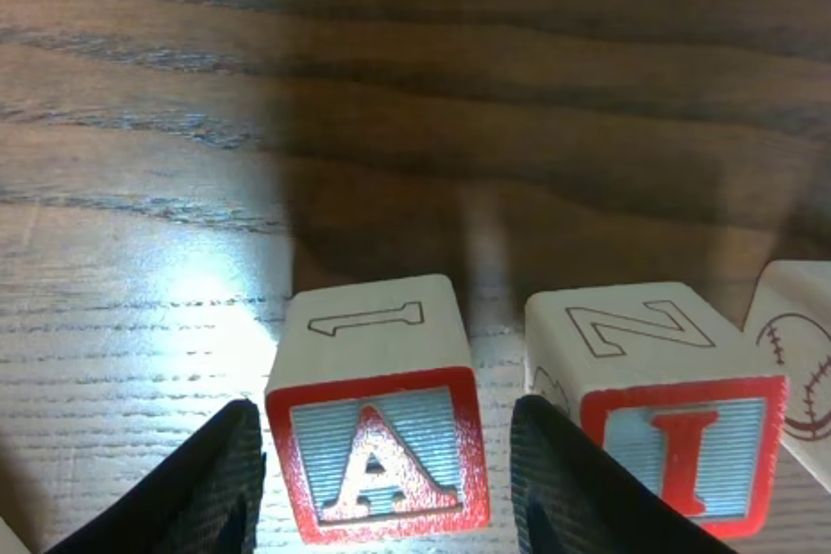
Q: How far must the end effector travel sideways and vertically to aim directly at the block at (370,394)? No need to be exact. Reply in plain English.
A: Move 0.00 meters to the left and 0.02 meters up to align with the block at (370,394).
